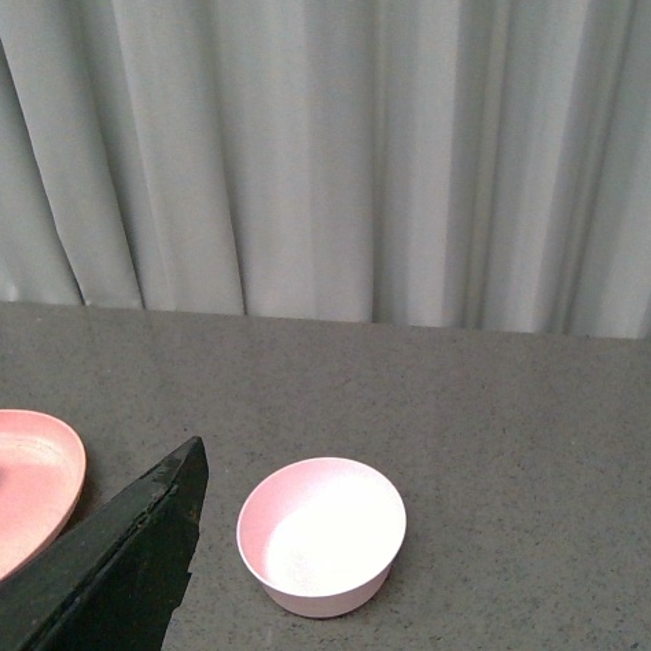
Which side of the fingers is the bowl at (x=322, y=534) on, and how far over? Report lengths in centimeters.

left: 5.2 cm

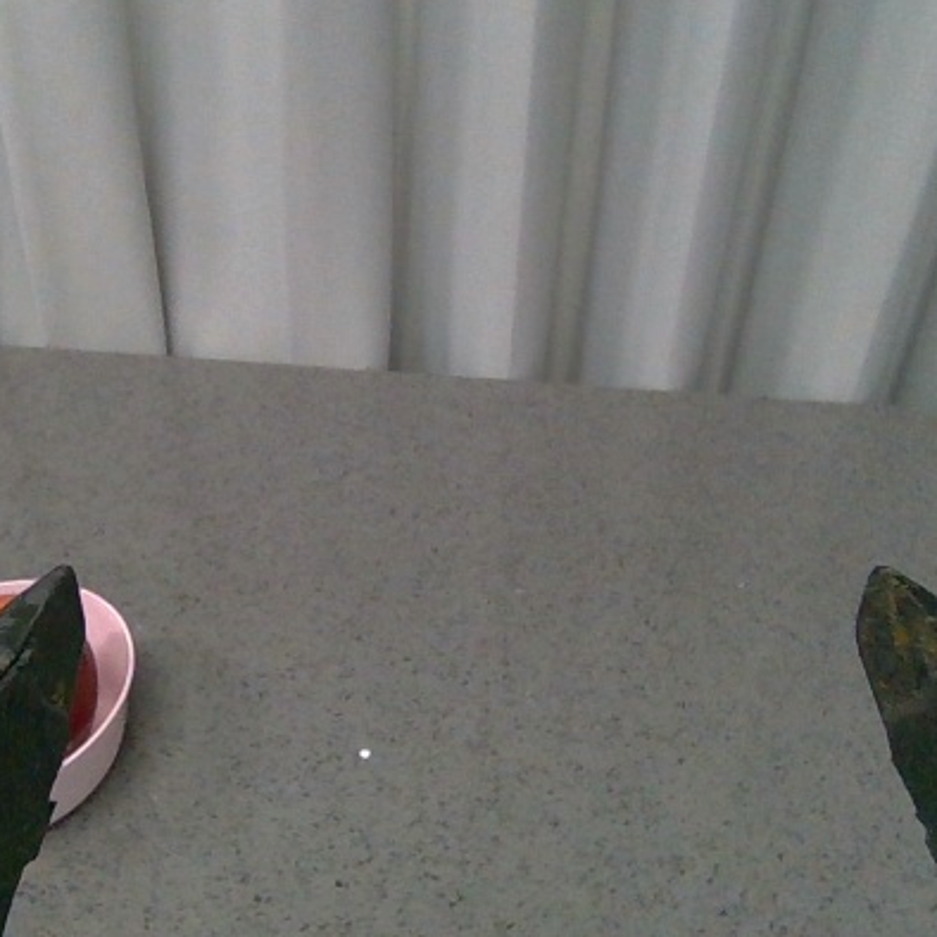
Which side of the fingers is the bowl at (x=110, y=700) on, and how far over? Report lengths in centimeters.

left: 12.5 cm

